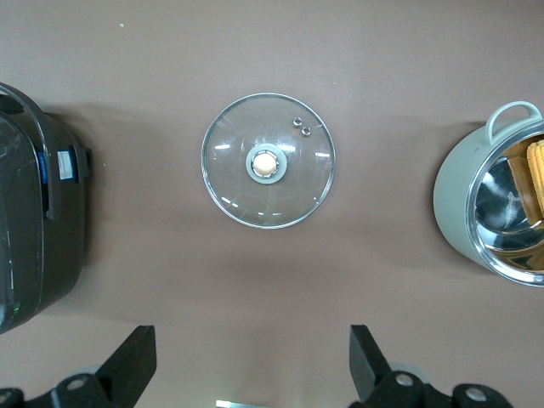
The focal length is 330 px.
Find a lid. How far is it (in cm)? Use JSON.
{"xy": [269, 149], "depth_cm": 57.3}
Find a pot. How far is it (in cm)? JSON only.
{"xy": [465, 212], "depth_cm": 46.2}
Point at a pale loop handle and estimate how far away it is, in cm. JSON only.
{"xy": [491, 138], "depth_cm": 44.9}
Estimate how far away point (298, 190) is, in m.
0.595
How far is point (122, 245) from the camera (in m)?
0.634
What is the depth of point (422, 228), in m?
0.592
